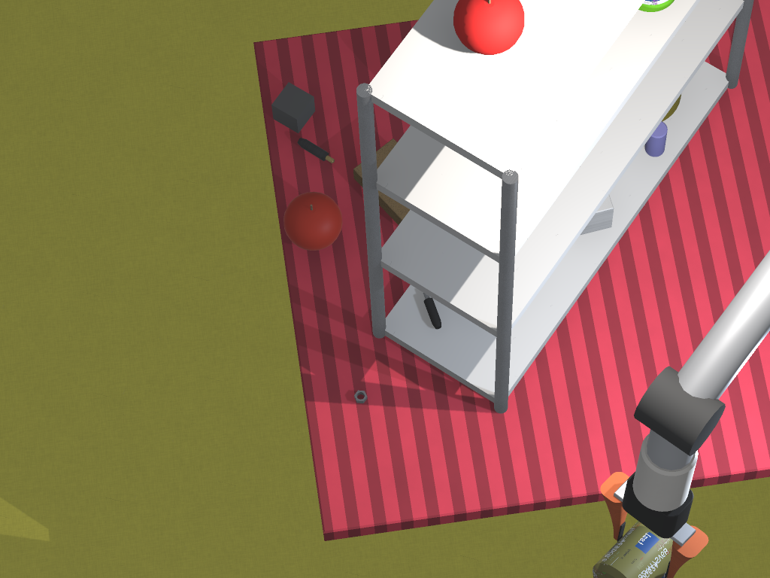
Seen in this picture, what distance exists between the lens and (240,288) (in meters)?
4.036

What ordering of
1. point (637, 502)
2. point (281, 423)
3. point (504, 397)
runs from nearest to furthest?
1. point (637, 502)
2. point (504, 397)
3. point (281, 423)

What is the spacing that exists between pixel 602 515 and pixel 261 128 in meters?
0.789

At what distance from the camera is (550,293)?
10.410ft

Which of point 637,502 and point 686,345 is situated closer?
point 637,502

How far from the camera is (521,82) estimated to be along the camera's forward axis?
2.643 meters

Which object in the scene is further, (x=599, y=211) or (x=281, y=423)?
(x=281, y=423)

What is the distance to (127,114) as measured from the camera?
13.643ft

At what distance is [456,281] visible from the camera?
297.5 centimetres

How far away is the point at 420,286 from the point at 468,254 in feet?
0.209

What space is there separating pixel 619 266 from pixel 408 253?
326 mm

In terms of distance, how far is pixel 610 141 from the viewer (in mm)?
3040

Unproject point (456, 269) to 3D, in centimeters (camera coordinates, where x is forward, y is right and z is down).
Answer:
(298.0, 7.7, -2.1)

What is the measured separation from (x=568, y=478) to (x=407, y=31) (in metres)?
0.602

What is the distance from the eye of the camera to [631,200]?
10.562ft

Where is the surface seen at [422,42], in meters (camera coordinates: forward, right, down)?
(2.664, 0.037, -0.237)

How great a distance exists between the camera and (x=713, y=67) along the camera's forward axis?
3.289 metres
